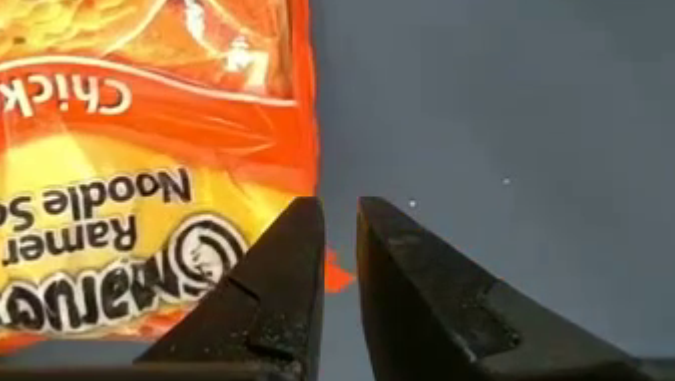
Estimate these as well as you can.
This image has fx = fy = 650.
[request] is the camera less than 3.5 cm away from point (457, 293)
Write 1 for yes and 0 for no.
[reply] 0
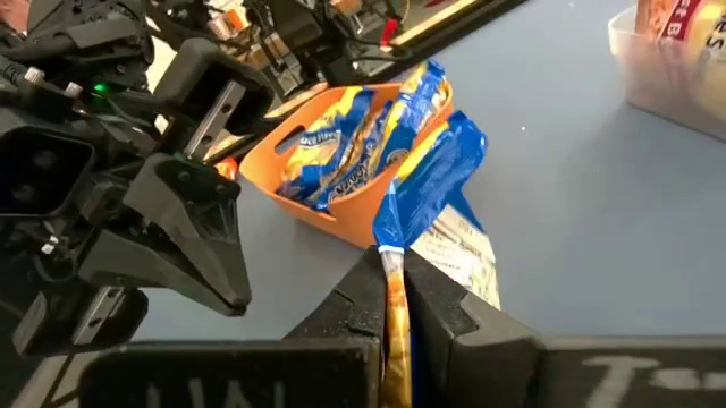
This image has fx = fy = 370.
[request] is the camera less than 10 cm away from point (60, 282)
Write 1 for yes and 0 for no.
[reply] 0
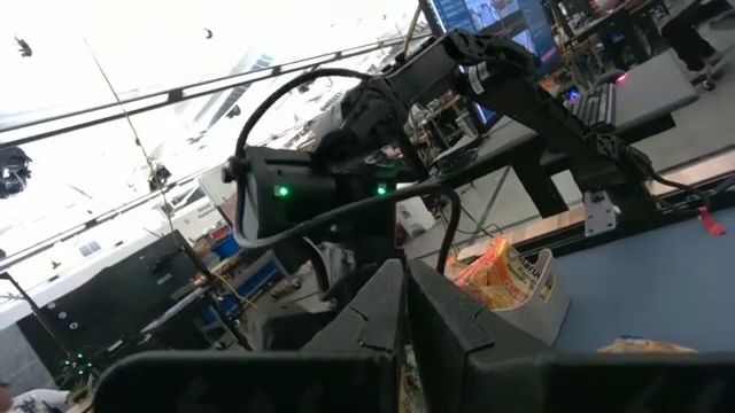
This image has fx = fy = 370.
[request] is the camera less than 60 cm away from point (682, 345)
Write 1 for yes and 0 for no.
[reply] 1
